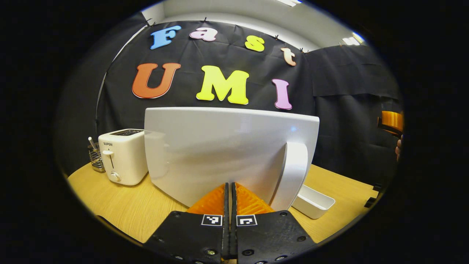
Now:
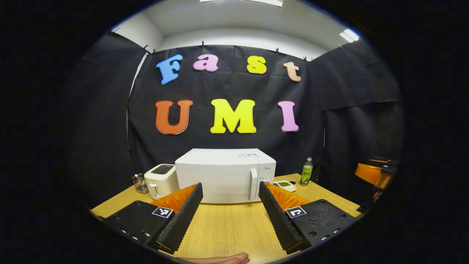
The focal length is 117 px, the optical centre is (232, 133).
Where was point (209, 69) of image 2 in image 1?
[206, 39]
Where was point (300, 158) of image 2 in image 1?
hidden
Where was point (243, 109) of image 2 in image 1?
[236, 78]
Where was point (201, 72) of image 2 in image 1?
[196, 40]
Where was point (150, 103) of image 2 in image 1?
[132, 66]
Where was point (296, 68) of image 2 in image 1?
[293, 55]
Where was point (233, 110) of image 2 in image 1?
[226, 78]
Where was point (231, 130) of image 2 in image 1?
[221, 98]
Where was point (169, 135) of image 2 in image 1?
[144, 99]
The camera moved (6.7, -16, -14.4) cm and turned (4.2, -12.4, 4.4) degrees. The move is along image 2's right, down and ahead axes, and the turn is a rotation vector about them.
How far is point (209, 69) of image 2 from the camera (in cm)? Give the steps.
Match in image 1: (206, 39)
Lens distortion: too large to triangulate
Depth by eye ≈ 84.5 cm
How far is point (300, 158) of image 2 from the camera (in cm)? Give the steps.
Match in image 1: hidden, so can't triangulate
Depth by eye ≈ 86.9 cm
